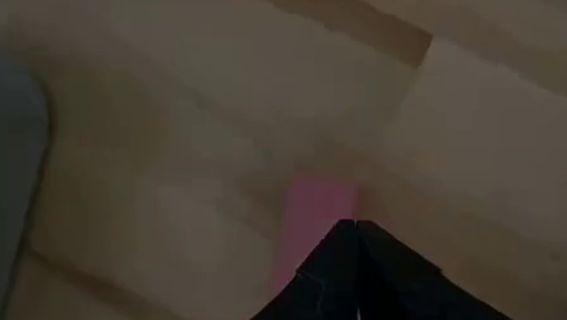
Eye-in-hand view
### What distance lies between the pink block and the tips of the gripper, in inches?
1.7 inches

